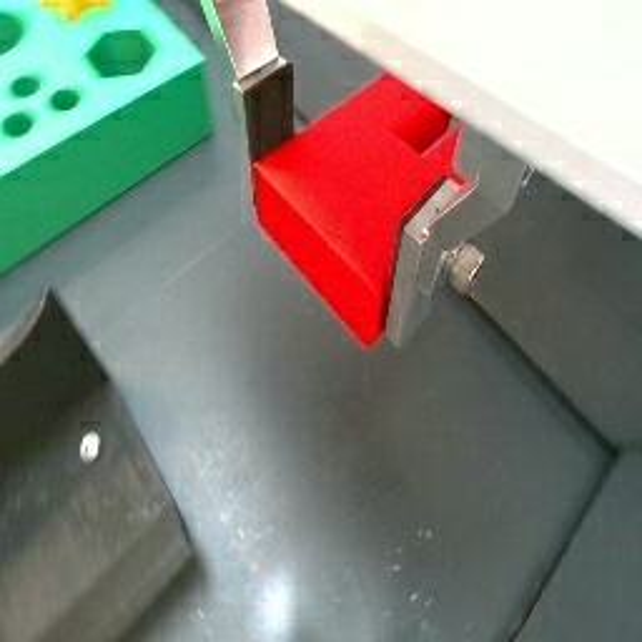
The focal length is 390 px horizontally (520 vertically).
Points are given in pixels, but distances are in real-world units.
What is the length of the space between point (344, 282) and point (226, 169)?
0.699ft

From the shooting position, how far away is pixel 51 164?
0.252 meters

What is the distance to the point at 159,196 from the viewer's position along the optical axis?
0.300 meters

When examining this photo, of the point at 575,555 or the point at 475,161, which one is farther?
the point at 575,555

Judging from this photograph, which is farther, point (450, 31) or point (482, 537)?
point (482, 537)

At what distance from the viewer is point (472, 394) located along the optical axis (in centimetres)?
24.4

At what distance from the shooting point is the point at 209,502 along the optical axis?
0.694 ft

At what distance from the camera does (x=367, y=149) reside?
0.157m

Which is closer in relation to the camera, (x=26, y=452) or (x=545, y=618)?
(x=545, y=618)

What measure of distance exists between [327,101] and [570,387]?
0.775 ft

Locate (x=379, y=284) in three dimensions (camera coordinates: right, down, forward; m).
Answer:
(0.021, -0.009, 0.125)

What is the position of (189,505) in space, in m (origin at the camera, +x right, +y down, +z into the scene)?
(-0.067, 0.075, 0.211)

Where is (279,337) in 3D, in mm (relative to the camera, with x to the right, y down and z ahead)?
(-22, 8, 255)

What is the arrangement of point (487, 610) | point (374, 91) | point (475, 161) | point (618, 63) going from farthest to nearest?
point (487, 610)
point (374, 91)
point (475, 161)
point (618, 63)

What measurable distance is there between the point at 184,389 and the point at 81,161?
0.141 metres

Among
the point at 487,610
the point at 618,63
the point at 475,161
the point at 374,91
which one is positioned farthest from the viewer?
the point at 487,610

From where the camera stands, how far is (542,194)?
0.237 meters

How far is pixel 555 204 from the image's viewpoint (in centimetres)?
23.4

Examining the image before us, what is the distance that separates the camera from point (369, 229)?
0.137 m

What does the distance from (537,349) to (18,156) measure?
0.336 metres

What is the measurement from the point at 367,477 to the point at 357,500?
0.037ft

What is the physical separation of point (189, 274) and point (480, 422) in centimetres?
20.3

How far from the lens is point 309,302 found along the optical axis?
26.6 centimetres
